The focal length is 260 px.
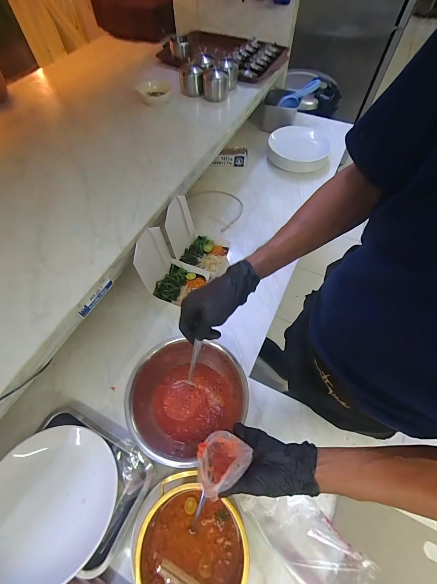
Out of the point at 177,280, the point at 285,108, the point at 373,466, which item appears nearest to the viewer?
the point at 373,466

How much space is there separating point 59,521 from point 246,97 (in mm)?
1262

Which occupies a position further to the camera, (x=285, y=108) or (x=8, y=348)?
(x=285, y=108)

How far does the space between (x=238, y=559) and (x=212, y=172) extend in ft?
3.588

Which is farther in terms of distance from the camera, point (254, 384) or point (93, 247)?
point (254, 384)

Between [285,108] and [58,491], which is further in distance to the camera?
[285,108]

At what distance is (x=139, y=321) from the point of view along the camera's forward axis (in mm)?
695

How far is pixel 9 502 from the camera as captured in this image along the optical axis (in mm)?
433

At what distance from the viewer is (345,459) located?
0.366 meters

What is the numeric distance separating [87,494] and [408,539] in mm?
591

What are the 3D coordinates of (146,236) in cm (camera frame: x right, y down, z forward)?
(-16.5, -12.7, 60.0)

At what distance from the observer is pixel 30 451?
18.92 inches

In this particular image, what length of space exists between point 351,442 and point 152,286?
1.891ft

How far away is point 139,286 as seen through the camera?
71.0cm

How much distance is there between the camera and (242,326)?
2.226ft

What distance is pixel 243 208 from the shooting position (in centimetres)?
92.4

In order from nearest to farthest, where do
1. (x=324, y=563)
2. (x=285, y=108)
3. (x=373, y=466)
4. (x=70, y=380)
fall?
1. (x=373, y=466)
2. (x=324, y=563)
3. (x=70, y=380)
4. (x=285, y=108)

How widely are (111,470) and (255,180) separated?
0.971 metres

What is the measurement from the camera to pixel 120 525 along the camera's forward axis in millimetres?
468

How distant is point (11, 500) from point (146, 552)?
0.791 ft

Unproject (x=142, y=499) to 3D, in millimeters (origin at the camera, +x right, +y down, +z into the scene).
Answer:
(-139, 377, 476)

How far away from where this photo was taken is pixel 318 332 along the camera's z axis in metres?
0.436

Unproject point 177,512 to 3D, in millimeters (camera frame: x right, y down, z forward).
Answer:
(-74, 397, 472)
